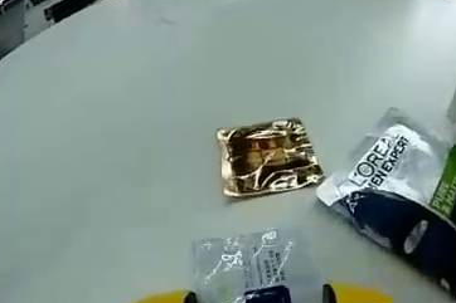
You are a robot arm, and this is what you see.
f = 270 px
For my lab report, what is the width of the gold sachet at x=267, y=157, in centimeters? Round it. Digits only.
6
